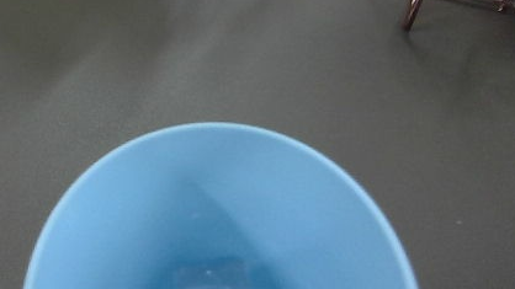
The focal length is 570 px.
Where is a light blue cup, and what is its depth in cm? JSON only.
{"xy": [190, 194], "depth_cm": 15.8}
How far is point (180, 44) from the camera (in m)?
0.349
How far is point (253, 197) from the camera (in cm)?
15.7
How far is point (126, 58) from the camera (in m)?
0.345
